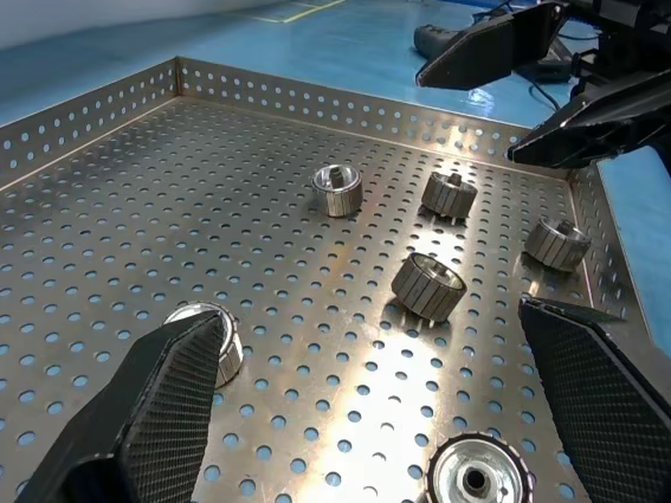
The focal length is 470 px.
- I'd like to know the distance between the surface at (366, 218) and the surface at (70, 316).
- 18.7 cm
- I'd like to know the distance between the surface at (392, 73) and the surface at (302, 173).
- 29.3 cm
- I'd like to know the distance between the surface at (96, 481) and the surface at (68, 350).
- 17.6 cm
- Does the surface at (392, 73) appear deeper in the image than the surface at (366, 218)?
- Yes
